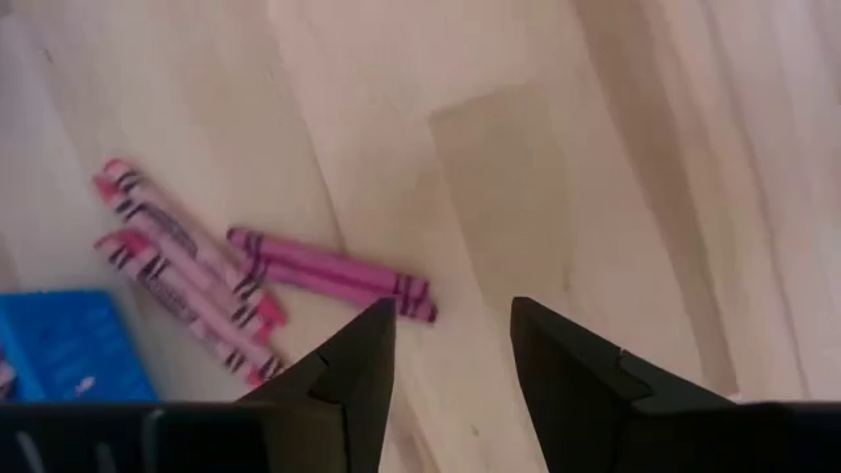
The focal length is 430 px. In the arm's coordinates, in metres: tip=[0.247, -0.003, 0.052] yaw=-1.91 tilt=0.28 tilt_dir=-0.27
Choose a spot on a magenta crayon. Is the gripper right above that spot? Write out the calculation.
Magenta crayon: pixel (386, 281)
Spot straight below the gripper: (447, 270)
Gap right in the picture ~ -0.024 m
Gap up in the picture ~ -0.003 m
Picture right, in the arm's axes = (cos(yaw), sin(yaw)) = (cos(-1.91), sin(-1.91)) = (-0.333, -0.943)
Picture up, in the arm's axes = (-sin(yaw), cos(yaw)) = (0.943, -0.333)
Move = gap right * picture right + gap up * picture up = -0.024 * (-0.333, -0.943) + (-0.003) * (0.943, -0.333) = (0.005, 0.024) m
New position = tip + move = (0.247, -0.003) + (0.005, 0.024) = (0.252, 0.021) m
Distance to move = sqrt(0.005**2 + 0.024**2) = 0.025 m
Lined up (within 0.02 m)? 0.025 >= 0.02, so no
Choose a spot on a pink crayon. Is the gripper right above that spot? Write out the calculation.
Pink crayon: pixel (126, 178)
Spot straight below the gripper: (447, 270)
Gap right in the picture ~ -0.124 m
Gap up in the picture ~ 0.037 m
Picture right, in the arm's axes = (cos(yaw), sin(yaw)) = (cos(-1.91), sin(-1.91)) = (-0.333, -0.943)
Picture up, in the arm's axes = (-sin(yaw), cos(yaw)) = (0.943, -0.333)
Move = gap right * picture right + gap up * picture up = -0.124 * (-0.333, -0.943) + 0.037 * (0.943, -0.333) = (0.076, 0.105) m
New position = tip + move = (0.247, -0.003) + (0.076, 0.105) = (0.323, 0.102) m
Distance to move = sqrt(0.076**2 + 0.105**2) = 0.130 m
Lined up (within 0.02 m)? 0.130 >= 0.02, so no
